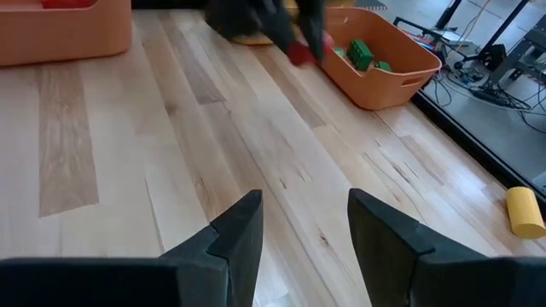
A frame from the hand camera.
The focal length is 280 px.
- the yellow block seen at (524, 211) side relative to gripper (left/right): Right.
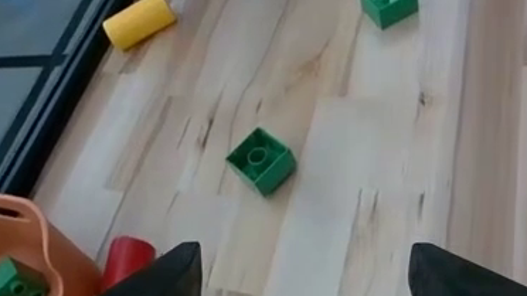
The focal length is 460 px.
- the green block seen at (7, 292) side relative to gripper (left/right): Left.
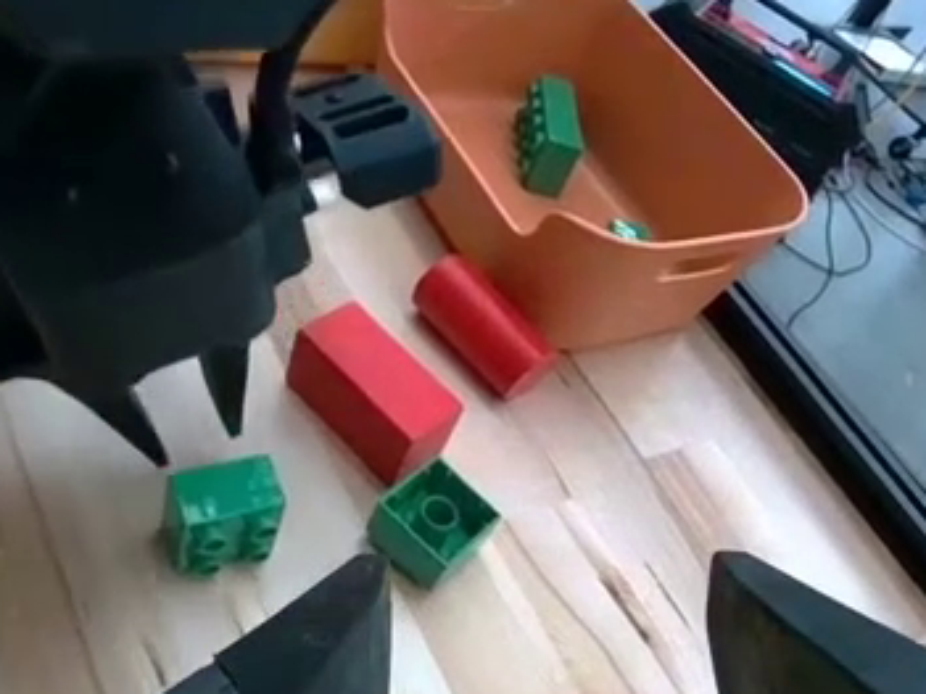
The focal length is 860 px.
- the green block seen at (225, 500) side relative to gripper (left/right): Left.
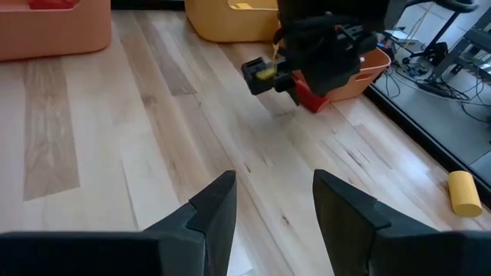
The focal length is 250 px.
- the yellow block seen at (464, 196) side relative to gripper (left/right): Right.
